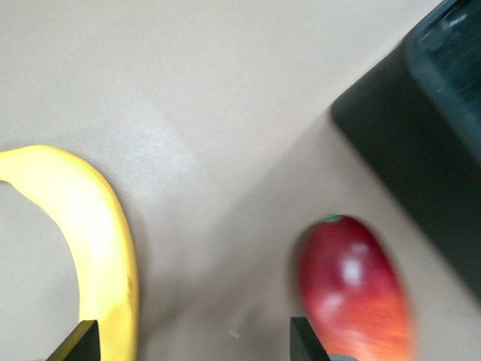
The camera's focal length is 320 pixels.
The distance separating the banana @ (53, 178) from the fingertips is 11.8 centimeters.
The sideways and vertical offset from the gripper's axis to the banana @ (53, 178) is 8.6 centimeters to the left and 7.4 centimeters up.
